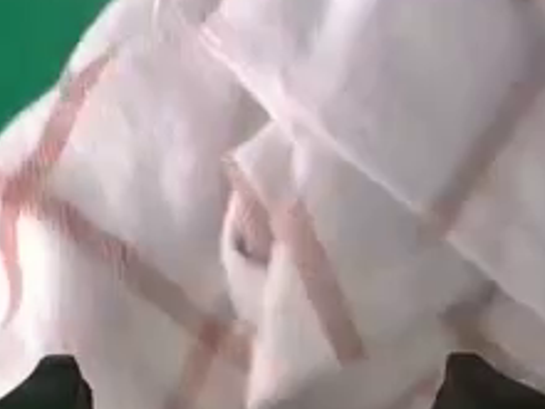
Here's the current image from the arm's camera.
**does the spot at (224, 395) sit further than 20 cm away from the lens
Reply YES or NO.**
NO

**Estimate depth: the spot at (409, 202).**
16.2 cm or so.

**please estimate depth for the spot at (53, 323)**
16.5 cm.

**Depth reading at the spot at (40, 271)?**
About 16.6 cm.

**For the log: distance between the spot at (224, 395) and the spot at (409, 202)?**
Best guess: 5.6 cm.

